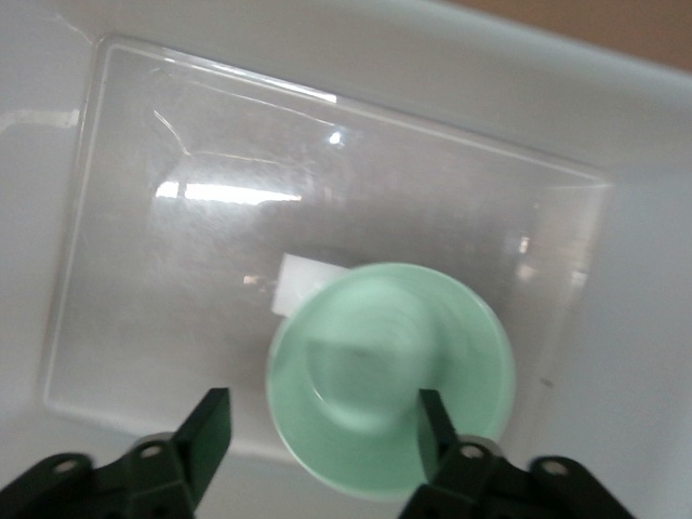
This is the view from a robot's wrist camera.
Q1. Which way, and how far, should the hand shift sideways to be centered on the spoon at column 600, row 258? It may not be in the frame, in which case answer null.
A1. null

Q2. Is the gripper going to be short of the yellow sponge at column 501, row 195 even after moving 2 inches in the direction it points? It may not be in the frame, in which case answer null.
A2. null

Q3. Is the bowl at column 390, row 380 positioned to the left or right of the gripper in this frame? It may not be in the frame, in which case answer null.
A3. Right.

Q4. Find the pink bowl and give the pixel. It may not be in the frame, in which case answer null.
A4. null

